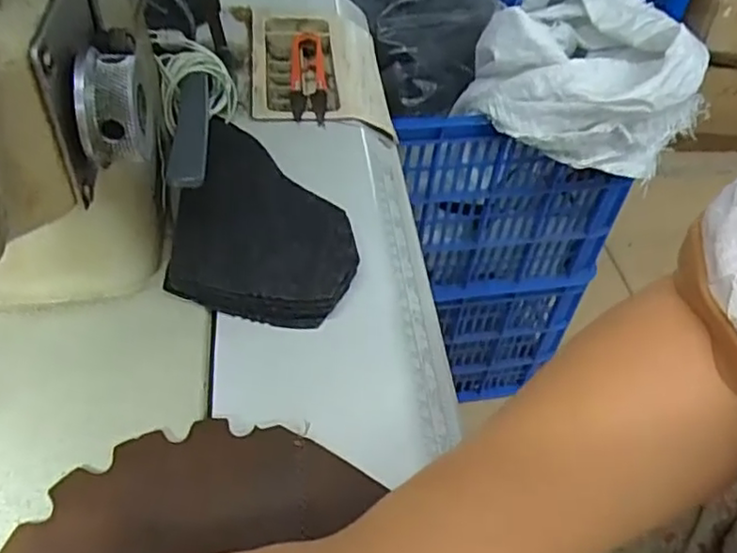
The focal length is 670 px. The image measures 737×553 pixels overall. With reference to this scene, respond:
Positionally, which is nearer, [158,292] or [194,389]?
[194,389]

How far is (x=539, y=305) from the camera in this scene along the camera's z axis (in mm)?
975

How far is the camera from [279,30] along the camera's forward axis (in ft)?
1.767

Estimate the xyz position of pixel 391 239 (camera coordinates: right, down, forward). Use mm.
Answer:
(14, -22, 403)

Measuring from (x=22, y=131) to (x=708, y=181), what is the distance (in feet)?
5.473

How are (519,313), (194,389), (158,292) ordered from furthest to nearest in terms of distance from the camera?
1. (519,313)
2. (158,292)
3. (194,389)

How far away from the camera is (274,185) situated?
1.271 ft

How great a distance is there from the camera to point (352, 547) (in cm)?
22.8

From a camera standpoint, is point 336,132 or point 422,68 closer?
point 336,132

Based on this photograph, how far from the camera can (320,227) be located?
14.48 inches

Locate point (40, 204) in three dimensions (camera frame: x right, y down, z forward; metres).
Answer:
(-0.106, -0.023, 0.217)

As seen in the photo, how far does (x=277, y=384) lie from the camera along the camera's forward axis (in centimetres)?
31.9

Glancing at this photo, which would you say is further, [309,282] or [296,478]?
[309,282]

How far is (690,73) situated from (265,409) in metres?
0.607

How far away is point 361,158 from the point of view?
17.43 inches

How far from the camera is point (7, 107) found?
0.192 metres

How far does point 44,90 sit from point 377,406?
7.71 inches

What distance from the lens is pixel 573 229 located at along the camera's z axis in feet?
2.873

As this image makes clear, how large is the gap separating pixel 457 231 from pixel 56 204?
26.56 inches

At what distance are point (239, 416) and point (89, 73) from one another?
0.161m

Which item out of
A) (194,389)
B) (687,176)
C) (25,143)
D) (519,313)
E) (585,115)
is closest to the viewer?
(25,143)

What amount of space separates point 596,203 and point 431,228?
0.216 m

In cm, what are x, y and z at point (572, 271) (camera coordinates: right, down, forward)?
(28.8, -0.7, 93.8)
